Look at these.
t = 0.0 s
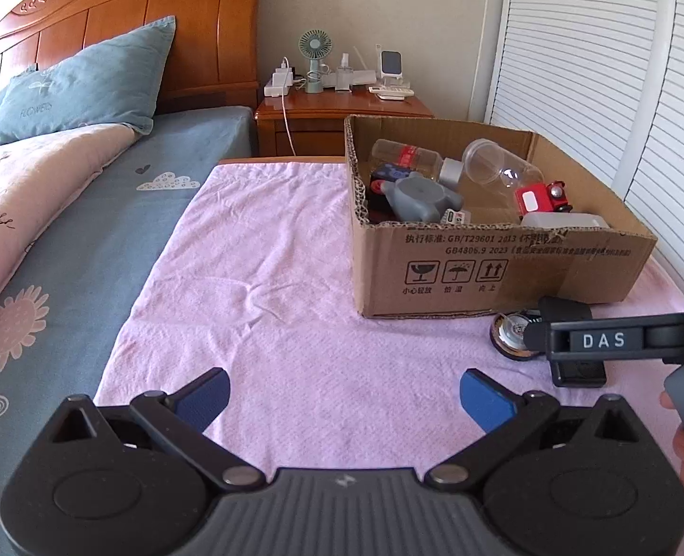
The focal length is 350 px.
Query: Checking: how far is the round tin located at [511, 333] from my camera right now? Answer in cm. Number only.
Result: 21.8
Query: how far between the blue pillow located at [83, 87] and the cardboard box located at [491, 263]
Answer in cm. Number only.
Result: 102.1
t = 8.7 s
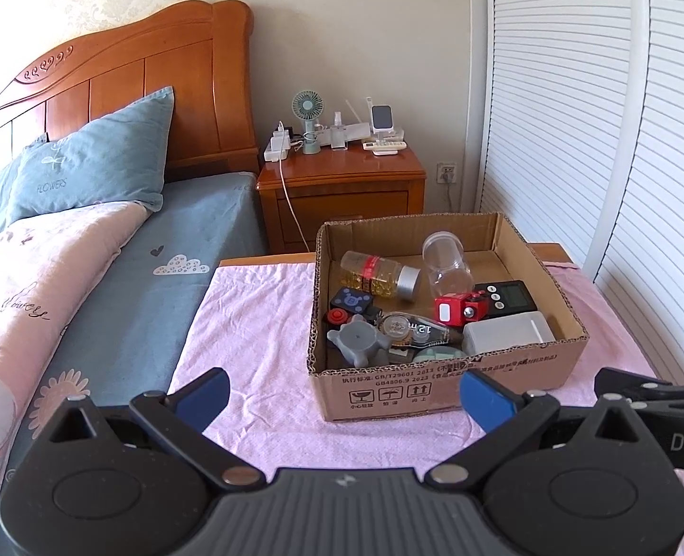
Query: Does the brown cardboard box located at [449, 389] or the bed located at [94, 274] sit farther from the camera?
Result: bed
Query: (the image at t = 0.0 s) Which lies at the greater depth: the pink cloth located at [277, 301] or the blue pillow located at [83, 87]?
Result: blue pillow
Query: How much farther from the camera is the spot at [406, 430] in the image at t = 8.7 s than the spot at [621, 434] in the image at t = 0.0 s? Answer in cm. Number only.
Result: 22.6
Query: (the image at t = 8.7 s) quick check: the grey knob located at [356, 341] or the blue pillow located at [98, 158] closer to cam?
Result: grey knob
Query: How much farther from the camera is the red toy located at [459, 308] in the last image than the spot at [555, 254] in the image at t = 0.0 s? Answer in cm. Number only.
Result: 12.5
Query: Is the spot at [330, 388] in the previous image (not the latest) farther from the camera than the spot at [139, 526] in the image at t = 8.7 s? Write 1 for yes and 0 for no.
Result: 1
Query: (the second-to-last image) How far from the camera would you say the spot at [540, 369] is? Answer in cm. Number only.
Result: 20.6
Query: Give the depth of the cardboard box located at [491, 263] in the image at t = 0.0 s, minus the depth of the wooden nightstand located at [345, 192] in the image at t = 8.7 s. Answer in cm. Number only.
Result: -74.5
